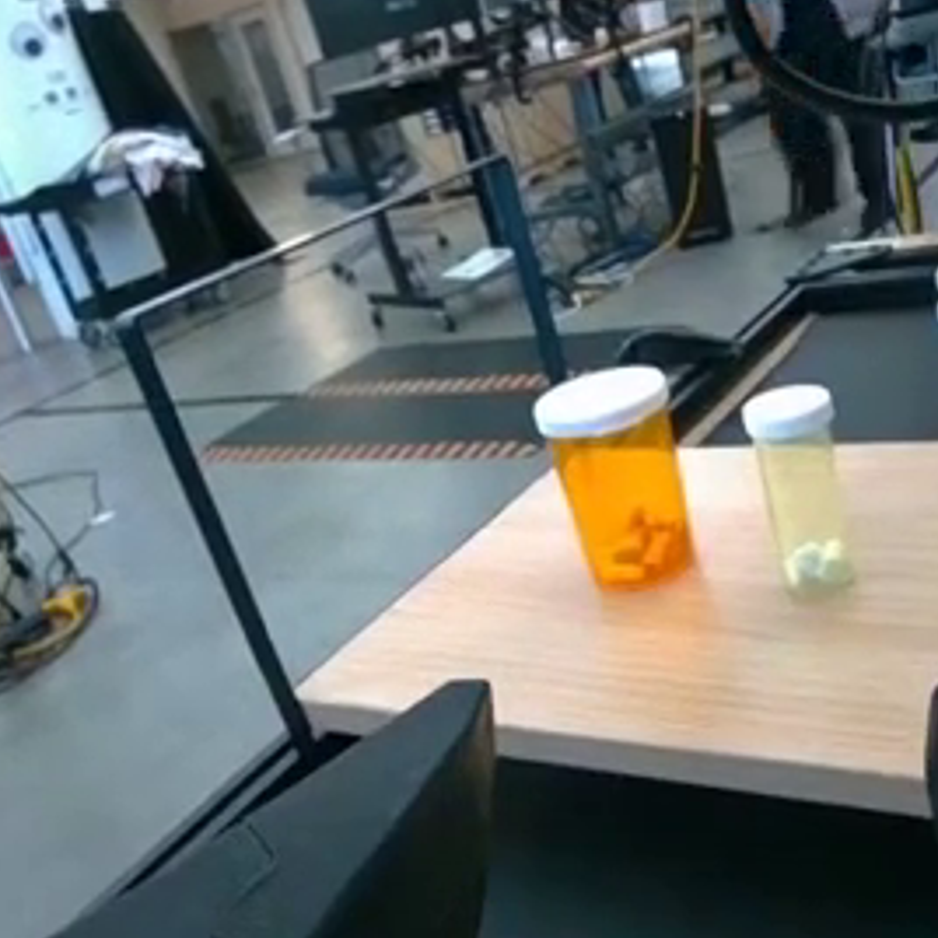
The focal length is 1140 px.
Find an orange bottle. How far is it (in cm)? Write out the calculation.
Pixel: (621, 470)
Edge pixels: (562, 491), (679, 467)
Apparent size = sqrt((679 - 562)^2 + (491 - 467)^2) = 119 px
Real size: about 4.0 cm
Distance from the camera = focal length * real size / apparent size = 1140 * 4.0 / 119 = 38.3 cm
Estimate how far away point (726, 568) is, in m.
0.381
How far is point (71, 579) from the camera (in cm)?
243.2
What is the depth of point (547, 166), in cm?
348.2
